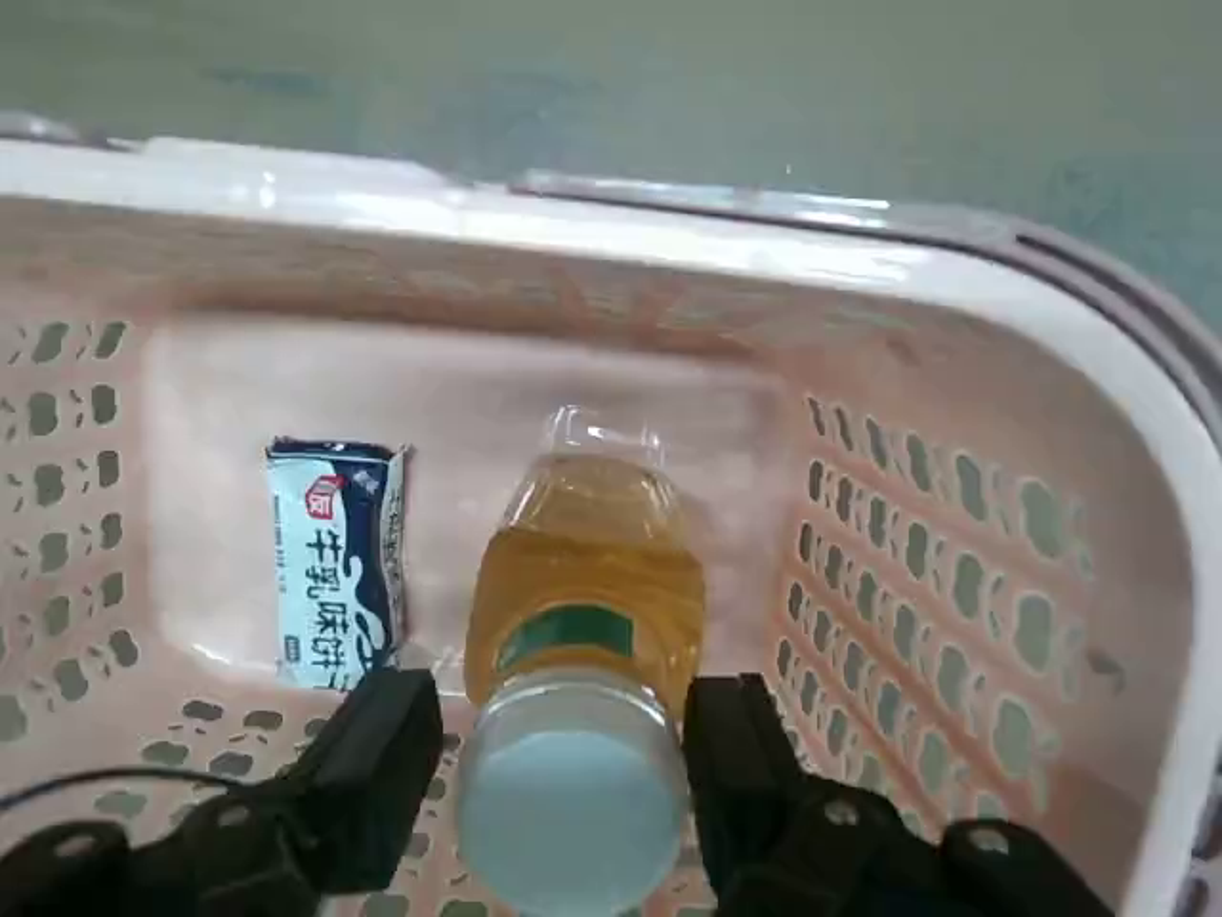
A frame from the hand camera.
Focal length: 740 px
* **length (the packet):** 8.9cm
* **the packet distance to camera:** 25.6cm
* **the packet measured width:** 4.2cm
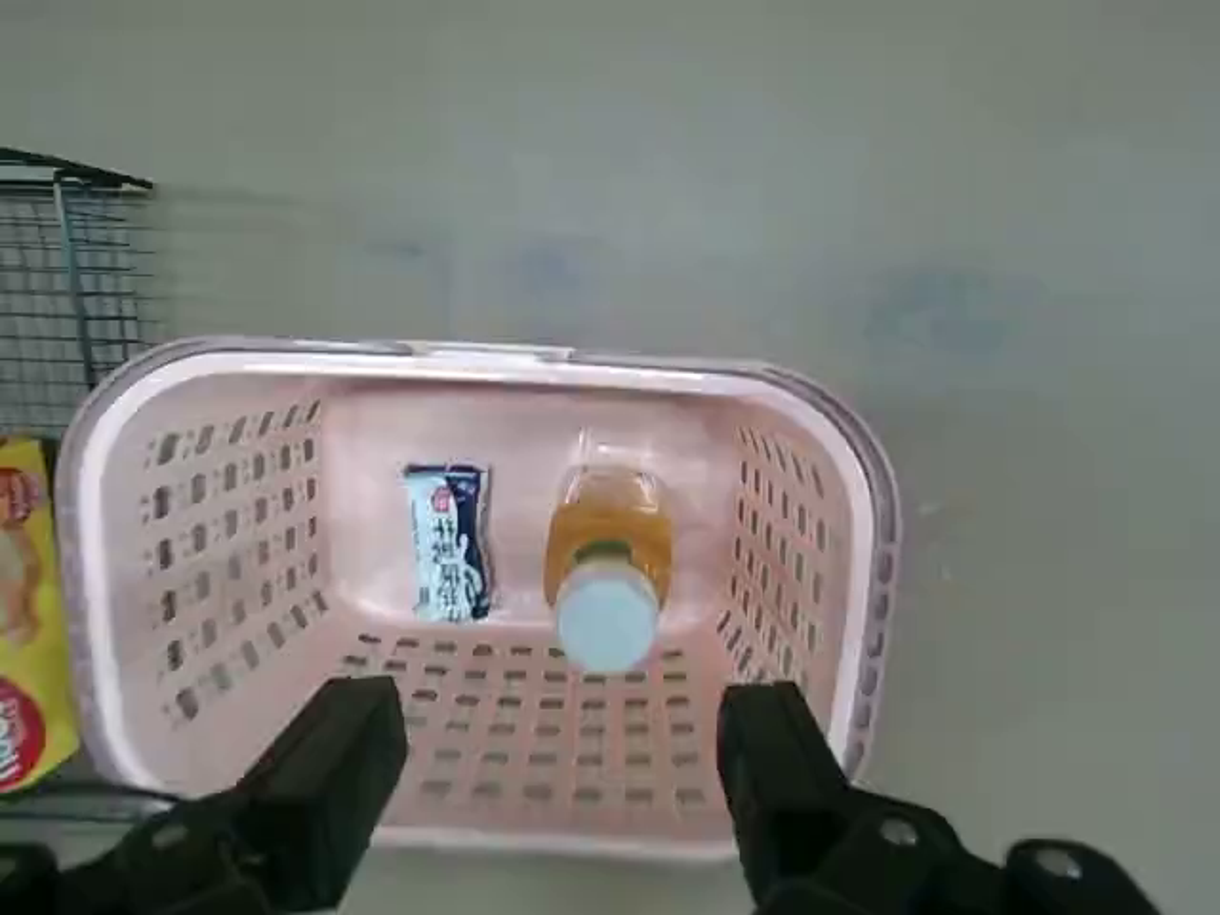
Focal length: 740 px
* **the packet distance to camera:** 41.5cm
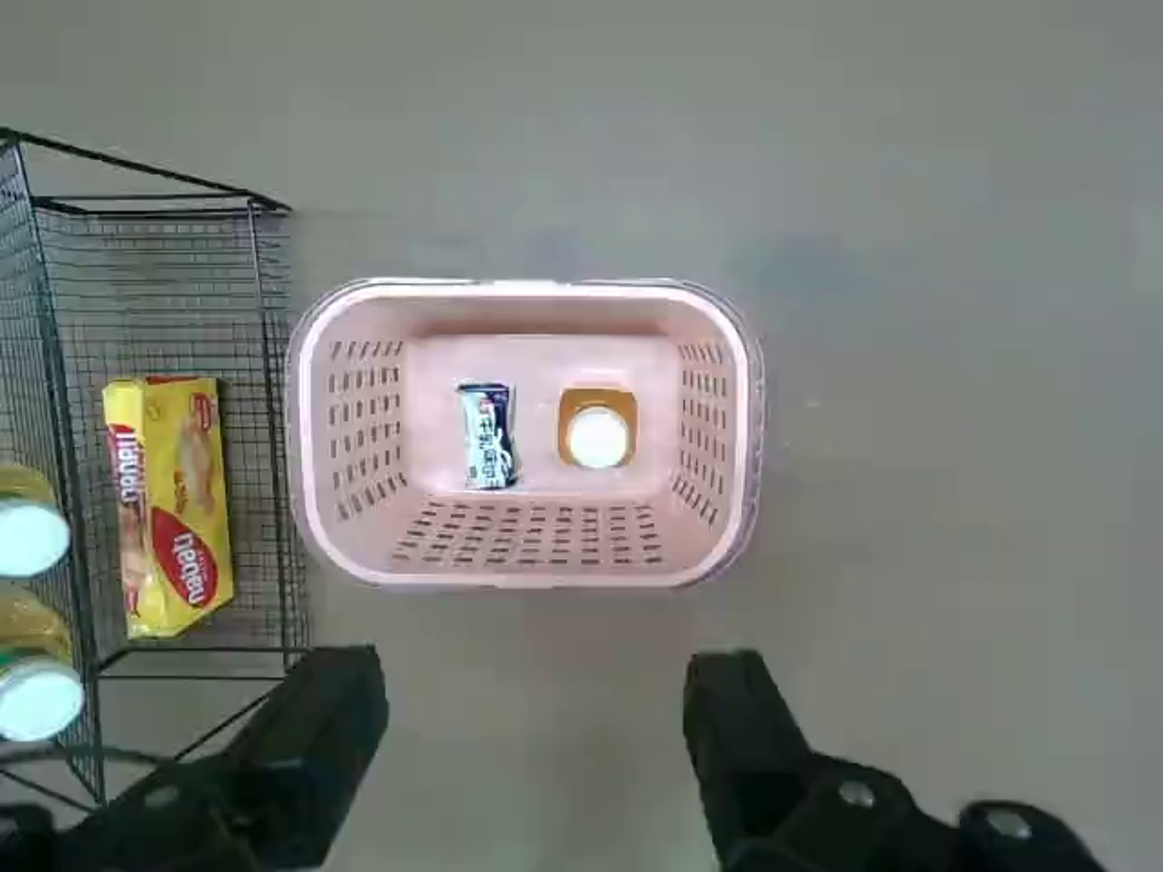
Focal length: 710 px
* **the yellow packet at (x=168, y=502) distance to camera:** 55.0cm
